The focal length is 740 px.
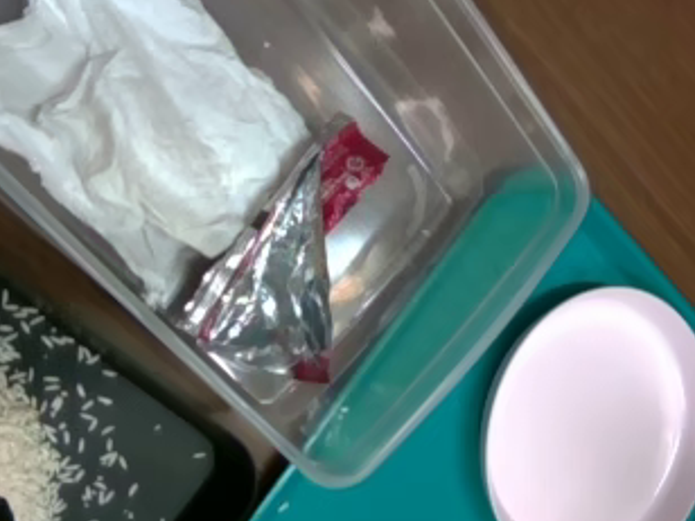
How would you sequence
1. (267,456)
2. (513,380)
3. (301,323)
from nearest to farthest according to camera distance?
(301,323), (267,456), (513,380)

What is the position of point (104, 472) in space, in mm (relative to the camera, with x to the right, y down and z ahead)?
(-114, 100, 347)

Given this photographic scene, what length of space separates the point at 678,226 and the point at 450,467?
235mm

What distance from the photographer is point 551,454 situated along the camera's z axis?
17.79 inches

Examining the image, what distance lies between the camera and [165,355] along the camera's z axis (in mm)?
360

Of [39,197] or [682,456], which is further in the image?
[682,456]

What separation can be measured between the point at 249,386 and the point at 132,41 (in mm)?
170

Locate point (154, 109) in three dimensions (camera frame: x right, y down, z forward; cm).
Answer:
(-8.3, -6.5, 32.2)

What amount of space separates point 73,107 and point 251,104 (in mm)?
78

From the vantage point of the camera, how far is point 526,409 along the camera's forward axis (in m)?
0.44

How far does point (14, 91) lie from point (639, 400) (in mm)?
409

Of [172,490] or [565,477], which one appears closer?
[172,490]

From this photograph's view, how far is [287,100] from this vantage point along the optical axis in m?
0.35

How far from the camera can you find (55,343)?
0.34 metres

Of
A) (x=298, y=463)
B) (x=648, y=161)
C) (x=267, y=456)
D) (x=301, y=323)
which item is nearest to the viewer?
(x=298, y=463)

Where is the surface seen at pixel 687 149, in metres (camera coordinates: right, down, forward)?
(0.236, -0.077, 0.502)

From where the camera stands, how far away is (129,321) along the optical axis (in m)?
0.35

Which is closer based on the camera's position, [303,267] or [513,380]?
[303,267]

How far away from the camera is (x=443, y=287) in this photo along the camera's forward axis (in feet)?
1.30

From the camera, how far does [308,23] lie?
0.39 metres

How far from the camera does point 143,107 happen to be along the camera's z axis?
320mm

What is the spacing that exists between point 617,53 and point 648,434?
25.5 centimetres

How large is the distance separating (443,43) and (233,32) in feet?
0.35
